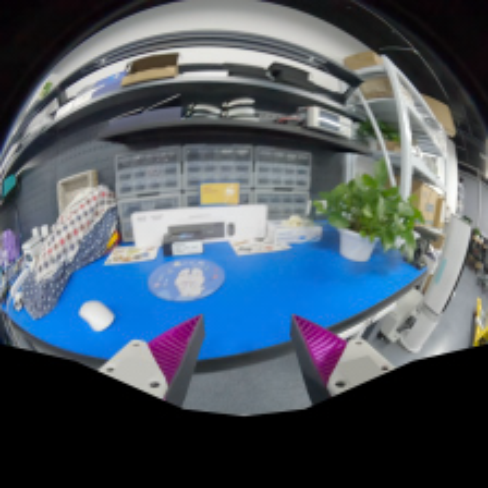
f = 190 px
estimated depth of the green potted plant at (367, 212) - 48.4 cm
